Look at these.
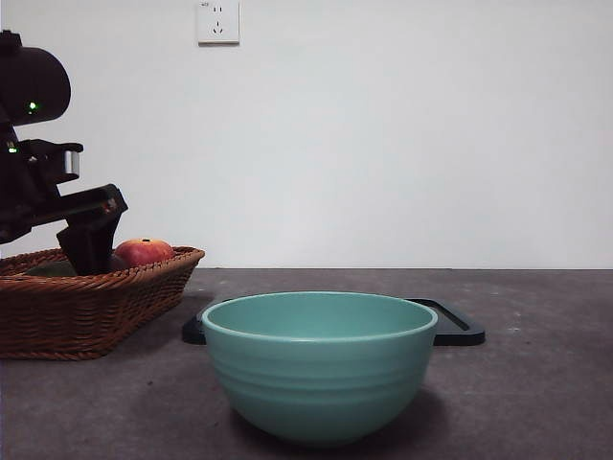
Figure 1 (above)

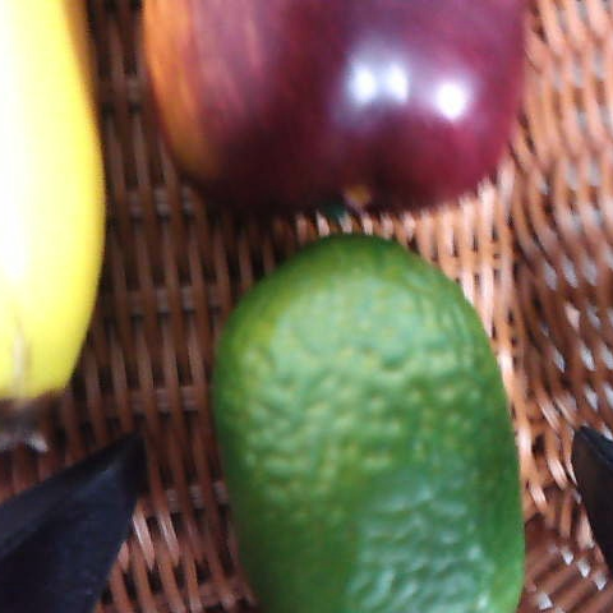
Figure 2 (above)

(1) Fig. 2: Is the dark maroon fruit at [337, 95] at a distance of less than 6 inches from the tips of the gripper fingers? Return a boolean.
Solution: true
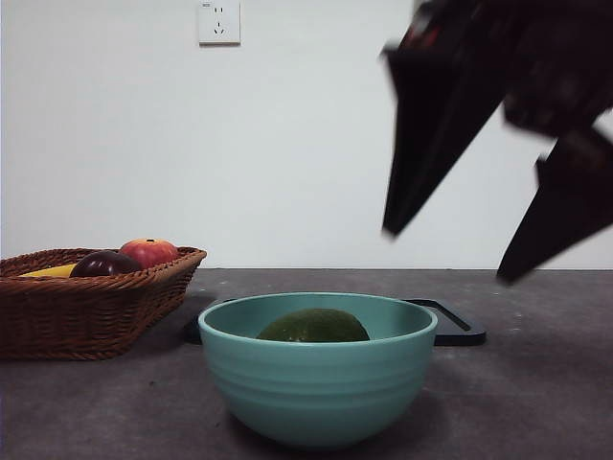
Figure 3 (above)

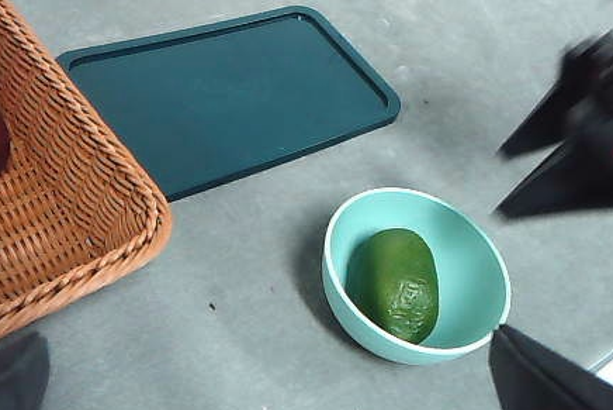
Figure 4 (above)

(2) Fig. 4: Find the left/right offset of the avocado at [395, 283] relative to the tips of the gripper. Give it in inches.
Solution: right 2.9
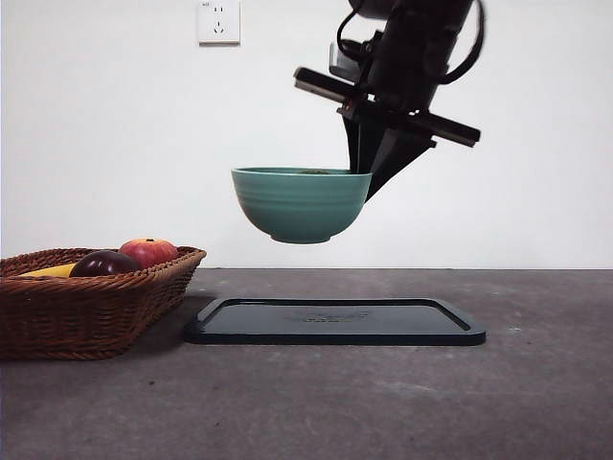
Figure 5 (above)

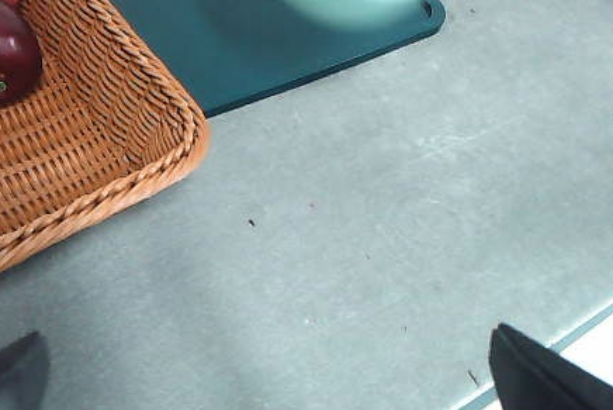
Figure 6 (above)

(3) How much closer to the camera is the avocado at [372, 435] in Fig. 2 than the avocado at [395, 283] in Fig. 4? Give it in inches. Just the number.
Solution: 11.9
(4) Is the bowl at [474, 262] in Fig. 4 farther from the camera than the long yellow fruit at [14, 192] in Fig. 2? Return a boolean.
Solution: true
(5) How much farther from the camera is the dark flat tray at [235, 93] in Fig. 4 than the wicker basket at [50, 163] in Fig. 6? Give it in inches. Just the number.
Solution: 5.6
